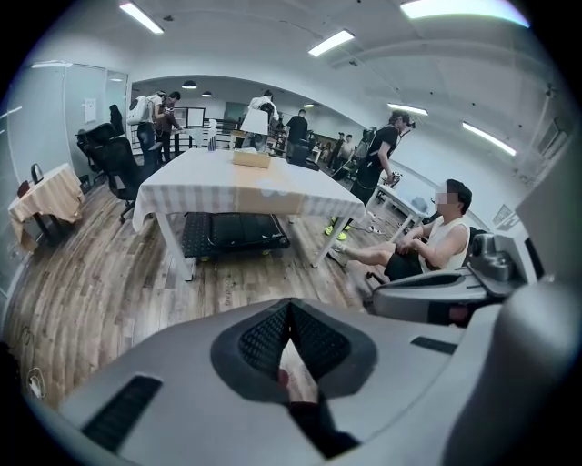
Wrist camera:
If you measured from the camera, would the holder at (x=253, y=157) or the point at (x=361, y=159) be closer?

holder at (x=253, y=157)

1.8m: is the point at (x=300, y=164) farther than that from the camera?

no

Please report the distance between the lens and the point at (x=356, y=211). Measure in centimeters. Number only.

89.0

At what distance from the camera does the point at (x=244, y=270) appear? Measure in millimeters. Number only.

1084

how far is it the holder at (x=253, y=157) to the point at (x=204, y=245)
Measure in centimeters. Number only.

72.3

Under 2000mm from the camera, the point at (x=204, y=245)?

yes

